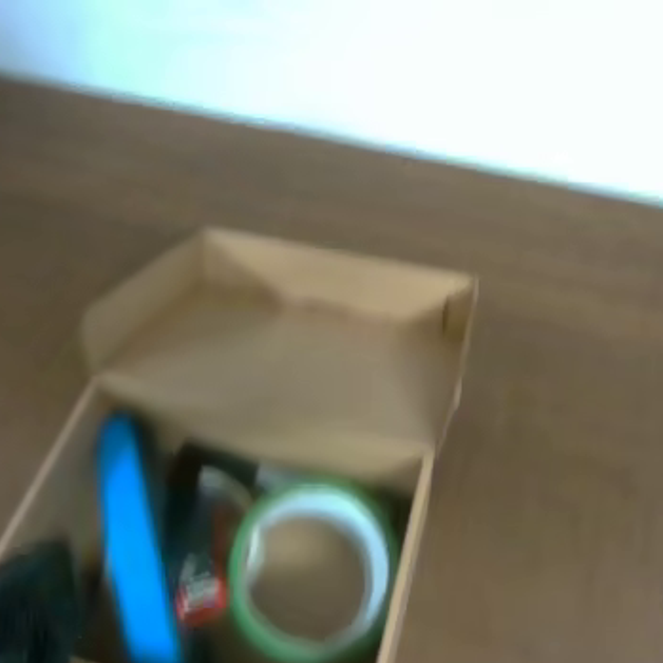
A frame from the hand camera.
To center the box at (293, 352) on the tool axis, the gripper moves 5.5 cm to the left and 9.2 cm down.
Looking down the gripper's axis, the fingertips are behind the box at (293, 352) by 26.6 cm.
